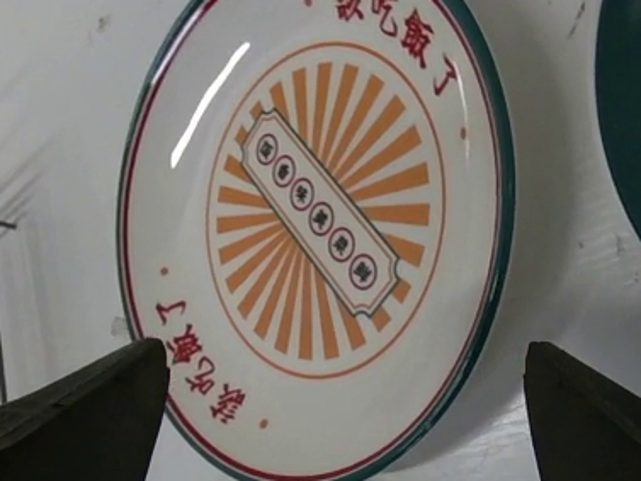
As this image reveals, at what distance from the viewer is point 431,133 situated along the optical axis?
0.22m

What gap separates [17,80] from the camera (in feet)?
1.48

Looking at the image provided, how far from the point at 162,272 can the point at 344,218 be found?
0.10 meters

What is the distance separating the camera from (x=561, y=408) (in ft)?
0.38

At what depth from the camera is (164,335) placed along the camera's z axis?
29.5 cm

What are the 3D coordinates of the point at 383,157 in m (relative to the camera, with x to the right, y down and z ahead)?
(0.022, -0.029, 0.231)

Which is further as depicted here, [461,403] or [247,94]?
[247,94]

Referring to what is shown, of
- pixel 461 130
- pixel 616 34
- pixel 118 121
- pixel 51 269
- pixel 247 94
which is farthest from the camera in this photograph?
pixel 51 269

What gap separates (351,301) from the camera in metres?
0.24

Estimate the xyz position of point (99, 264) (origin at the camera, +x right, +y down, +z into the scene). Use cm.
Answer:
(-11.8, 1.3, 36.7)

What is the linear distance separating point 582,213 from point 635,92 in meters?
0.04

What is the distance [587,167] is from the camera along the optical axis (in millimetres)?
184

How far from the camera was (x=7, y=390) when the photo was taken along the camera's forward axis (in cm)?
44.2

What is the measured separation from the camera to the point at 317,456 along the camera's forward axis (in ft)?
0.75

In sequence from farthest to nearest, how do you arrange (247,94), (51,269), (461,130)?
(51,269) → (247,94) → (461,130)

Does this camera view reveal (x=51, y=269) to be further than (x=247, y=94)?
Yes

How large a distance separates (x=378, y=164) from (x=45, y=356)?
27.2cm

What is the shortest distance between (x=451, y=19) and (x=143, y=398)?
0.13 metres

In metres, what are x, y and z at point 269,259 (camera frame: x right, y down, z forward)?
(-0.020, 0.008, 0.270)

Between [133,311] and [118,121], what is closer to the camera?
[133,311]

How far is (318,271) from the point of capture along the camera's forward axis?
0.825 feet

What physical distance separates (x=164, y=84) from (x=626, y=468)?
10.08 inches

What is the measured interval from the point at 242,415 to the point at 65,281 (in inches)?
7.09
